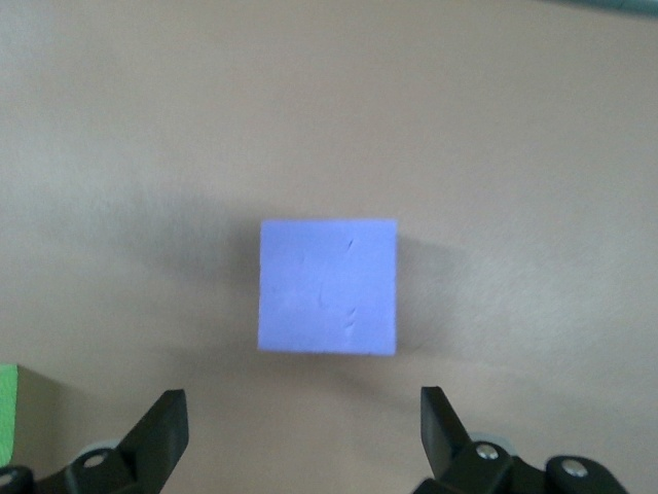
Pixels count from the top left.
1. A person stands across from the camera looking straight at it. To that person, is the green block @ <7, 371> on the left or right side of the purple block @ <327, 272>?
right
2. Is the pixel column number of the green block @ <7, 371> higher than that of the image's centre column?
no
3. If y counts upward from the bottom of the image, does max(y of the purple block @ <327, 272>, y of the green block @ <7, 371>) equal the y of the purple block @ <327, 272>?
yes
